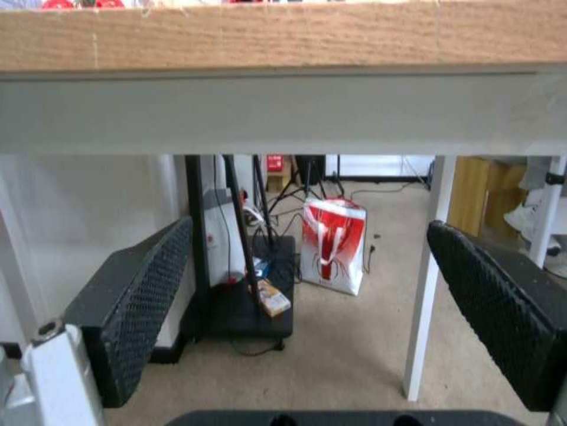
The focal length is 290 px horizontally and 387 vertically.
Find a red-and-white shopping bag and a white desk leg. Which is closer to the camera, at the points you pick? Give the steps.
Red-and-white shopping bag: pixel (333, 222), depth ≈ 128.0 cm
White desk leg: pixel (440, 197), depth ≈ 69.9 cm
Compare the depths: 69.9 < 128.0
Closer to the camera: white desk leg
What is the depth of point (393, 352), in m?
1.03
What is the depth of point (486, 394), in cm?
87.2
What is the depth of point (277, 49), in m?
0.12
